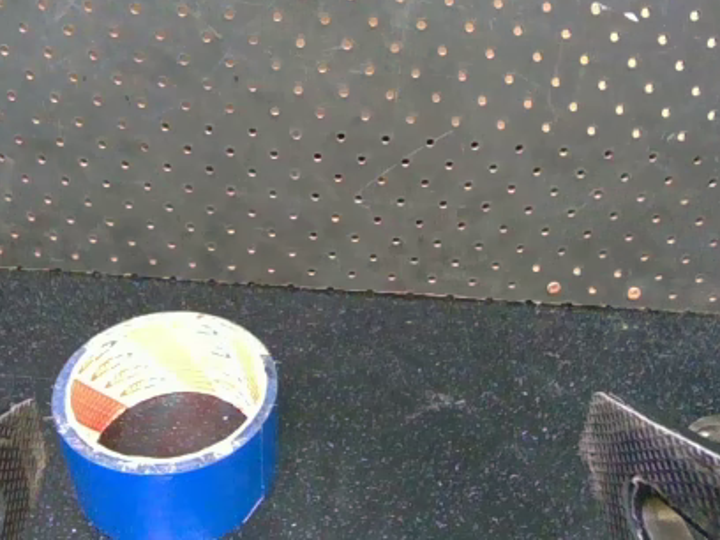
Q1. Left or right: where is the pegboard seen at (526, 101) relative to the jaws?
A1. right

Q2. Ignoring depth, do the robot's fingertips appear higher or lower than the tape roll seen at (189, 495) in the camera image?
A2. higher

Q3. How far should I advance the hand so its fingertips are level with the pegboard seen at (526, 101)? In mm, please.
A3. 247

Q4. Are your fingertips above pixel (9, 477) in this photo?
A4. yes

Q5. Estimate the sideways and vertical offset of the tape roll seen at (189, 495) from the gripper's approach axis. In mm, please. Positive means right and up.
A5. [-48, -115]

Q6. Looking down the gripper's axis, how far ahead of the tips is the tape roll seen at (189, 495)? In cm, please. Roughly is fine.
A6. 7

